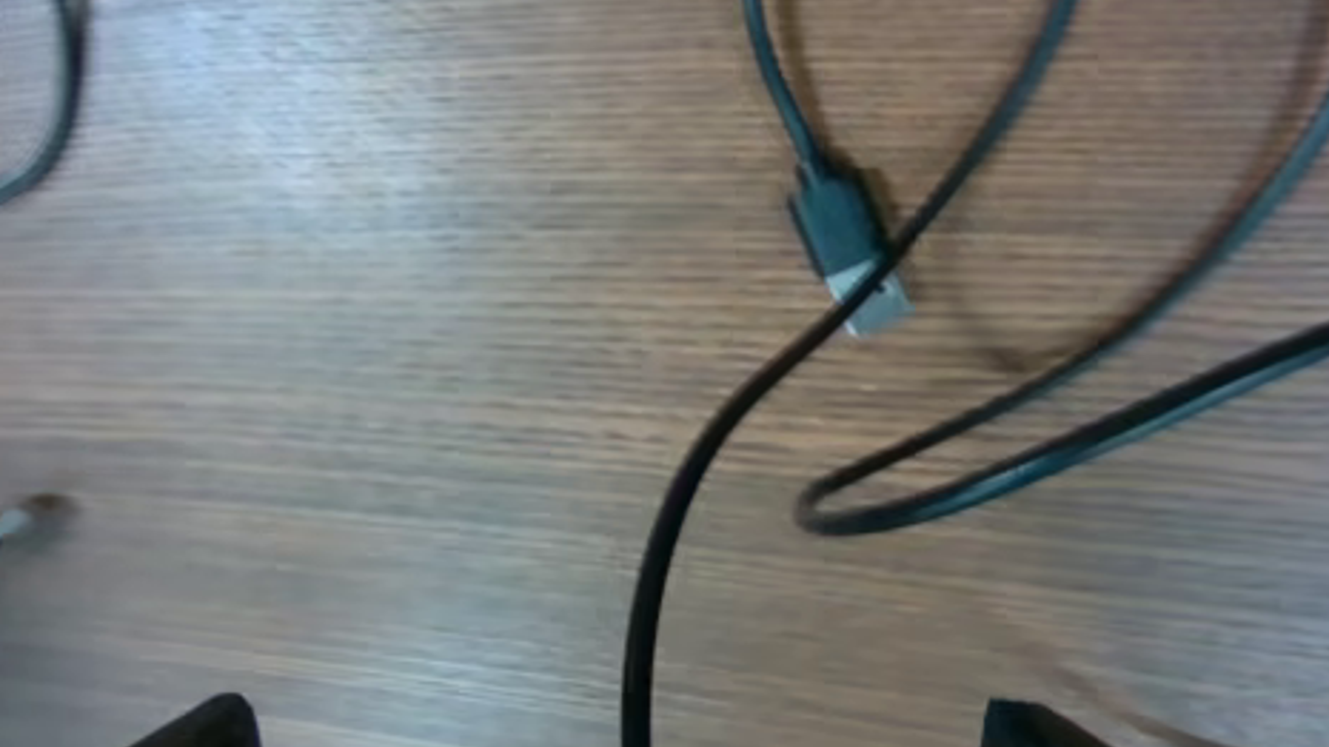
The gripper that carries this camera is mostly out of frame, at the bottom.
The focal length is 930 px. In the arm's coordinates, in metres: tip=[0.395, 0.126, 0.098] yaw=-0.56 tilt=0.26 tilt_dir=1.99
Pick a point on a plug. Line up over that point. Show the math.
Plug: pixel (828, 206)
Spot straight below the gripper: (745, 428)
Gap right in the image ≈ 0.015 m
Gap up in the image ≈ 0.047 m
Image right, in the arm's axes = (cos(yaw), sin(yaw)) = (cos(-0.56), sin(-0.56)) = (0.847, -0.531)
Image up, in the arm's axes = (-sin(yaw), cos(yaw)) = (0.531, 0.847)
Move = gap right · image right + gap up · image up = 0.015 · (0.847, -0.531) + 0.047 · (0.531, 0.847) = (0.038, 0.032) m
Target = tip + move = (0.395, 0.126) + (0.038, 0.032) = (0.433, 0.158) m
Distance to move = √(0.038² + 0.032²) = 0.050 m
Lined up already (within 0.02 m)? 0.050 ≥ 0.02, so no
